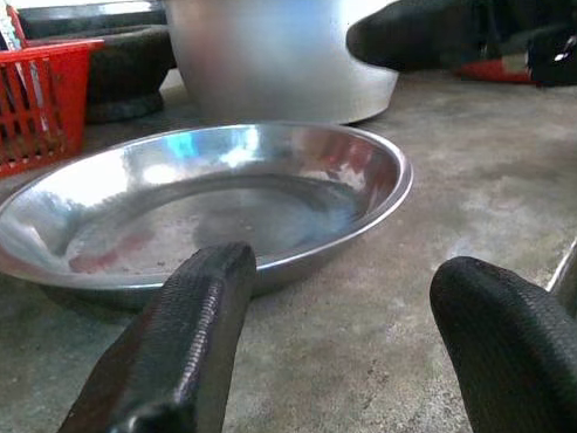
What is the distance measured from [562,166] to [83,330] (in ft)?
0.874

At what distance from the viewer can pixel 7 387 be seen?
154mm

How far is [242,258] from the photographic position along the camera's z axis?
100 millimetres

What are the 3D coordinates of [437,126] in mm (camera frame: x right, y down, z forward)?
(120, -72, 377)

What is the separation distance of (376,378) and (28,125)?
0.329m

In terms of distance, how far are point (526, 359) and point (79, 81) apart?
0.379 metres

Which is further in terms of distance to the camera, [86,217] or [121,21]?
[121,21]

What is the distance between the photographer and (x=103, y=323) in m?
0.179

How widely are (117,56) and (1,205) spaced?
30.7cm

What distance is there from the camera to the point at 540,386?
62mm

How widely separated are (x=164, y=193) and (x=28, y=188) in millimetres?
69

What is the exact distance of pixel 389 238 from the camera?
0.708ft

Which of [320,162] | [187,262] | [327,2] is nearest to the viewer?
[187,262]

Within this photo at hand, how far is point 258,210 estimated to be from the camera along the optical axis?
0.254 metres

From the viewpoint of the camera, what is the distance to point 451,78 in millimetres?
556

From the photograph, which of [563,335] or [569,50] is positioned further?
[569,50]

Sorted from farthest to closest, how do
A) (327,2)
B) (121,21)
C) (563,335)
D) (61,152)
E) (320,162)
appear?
(121,21)
(61,152)
(327,2)
(320,162)
(563,335)

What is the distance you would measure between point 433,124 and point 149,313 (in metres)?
0.354

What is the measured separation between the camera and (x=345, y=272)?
194 millimetres

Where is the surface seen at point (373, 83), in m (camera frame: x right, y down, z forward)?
(0.070, -0.109, 0.386)

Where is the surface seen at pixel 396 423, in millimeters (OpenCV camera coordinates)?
(28, 54, 124)

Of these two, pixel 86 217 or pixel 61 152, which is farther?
pixel 61 152

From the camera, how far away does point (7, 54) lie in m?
0.323
